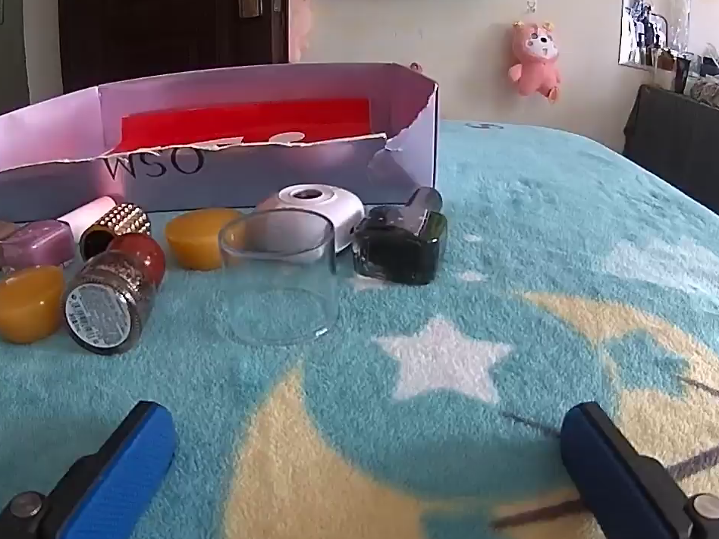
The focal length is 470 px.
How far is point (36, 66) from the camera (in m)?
1.18
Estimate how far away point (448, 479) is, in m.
0.10
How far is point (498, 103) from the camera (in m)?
1.31
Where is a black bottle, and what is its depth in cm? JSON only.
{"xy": [397, 243], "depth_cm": 17.4}
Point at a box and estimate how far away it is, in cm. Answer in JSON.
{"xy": [56, 178], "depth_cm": 21.8}
